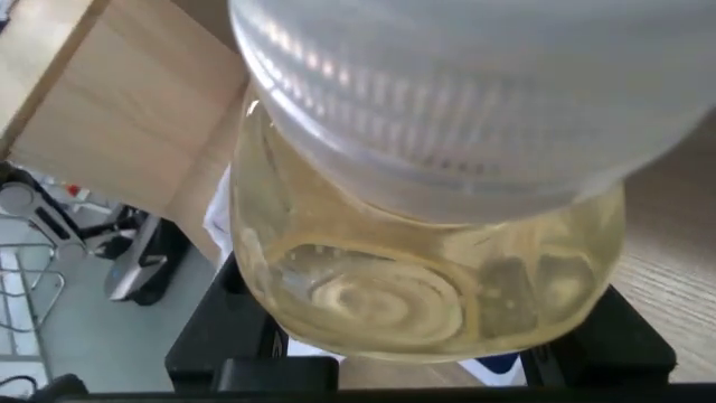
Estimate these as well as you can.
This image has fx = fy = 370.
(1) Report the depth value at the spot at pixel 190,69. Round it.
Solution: It's about 0.66 metres away.
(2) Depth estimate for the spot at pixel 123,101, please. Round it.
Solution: About 0.61 metres from the camera.
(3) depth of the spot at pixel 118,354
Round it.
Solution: The spot at pixel 118,354 sits about 1.80 metres away.
